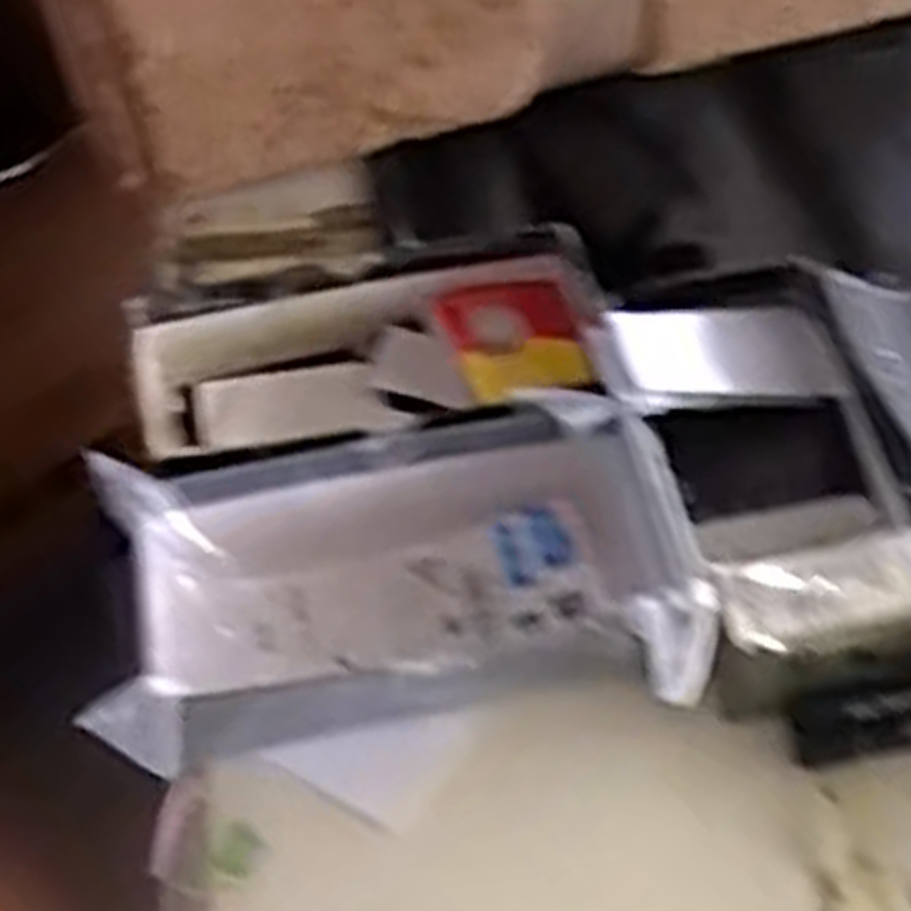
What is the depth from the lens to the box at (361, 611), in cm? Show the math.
Edges: (81, 720), (721, 635)
True span parallel to the image plane ≈ 27.6 cm
Span in the image = √((721 − 81)² + (720 − 635)²) = 646 px
Focal length ≈ 1490 px
Distance from the camera = focal length × true span / span in the image = 1490 × 27.6 / 646 = 63.7 cm
